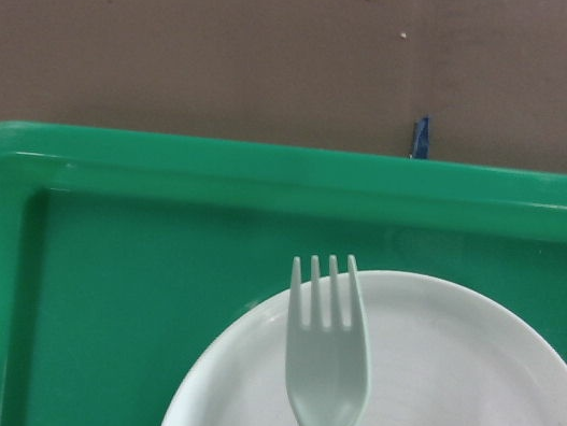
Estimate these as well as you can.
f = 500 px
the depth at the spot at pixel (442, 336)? 21.4 cm, roughly.
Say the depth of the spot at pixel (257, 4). Roughly 22.6 cm from the viewpoint.
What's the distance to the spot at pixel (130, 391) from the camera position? Somewhere near 22.4 cm.
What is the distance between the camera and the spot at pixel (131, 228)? 22.5 cm.
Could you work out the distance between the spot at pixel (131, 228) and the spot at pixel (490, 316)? I get 15.7 cm.
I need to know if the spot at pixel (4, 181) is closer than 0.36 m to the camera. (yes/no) Yes
